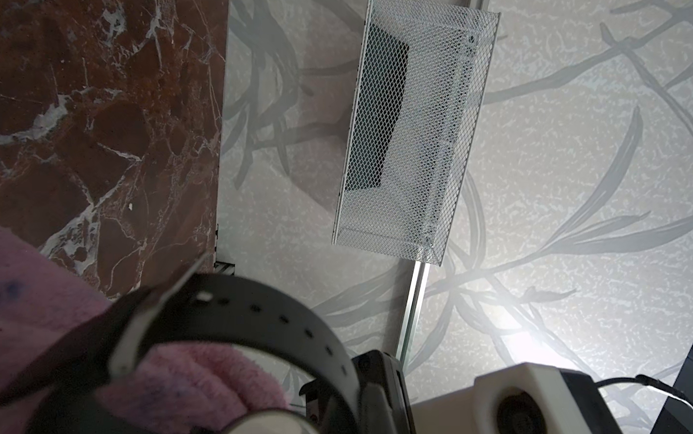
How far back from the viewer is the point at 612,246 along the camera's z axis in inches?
23.71

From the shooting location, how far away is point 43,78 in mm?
237

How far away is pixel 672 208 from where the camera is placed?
577mm

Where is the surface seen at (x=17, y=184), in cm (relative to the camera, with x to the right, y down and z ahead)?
(-22.3, -2.0, 23.2)

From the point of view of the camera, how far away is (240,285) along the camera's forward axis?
75 millimetres

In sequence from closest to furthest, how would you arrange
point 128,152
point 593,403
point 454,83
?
point 593,403 < point 128,152 < point 454,83

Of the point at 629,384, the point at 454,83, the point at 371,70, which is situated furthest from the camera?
the point at 629,384

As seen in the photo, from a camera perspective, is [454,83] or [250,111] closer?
[454,83]

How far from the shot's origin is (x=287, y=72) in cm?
57.9

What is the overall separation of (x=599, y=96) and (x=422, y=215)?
0.356 meters

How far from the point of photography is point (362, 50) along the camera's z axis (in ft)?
1.475

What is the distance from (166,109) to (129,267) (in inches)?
6.57

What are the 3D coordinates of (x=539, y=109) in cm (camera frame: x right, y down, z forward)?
(33.8, -17.6, 56.0)

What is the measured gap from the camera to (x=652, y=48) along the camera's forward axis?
523mm

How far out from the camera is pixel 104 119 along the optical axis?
0.966 feet

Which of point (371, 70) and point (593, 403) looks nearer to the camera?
point (593, 403)

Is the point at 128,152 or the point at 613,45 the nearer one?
the point at 128,152

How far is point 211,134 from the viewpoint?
0.492 metres

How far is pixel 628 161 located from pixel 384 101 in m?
0.460

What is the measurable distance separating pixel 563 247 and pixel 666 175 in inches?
8.17

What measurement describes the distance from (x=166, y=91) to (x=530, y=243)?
2.061ft

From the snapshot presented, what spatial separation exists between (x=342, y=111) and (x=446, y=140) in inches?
7.37

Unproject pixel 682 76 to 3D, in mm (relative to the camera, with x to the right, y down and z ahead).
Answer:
(565, -220, 528)
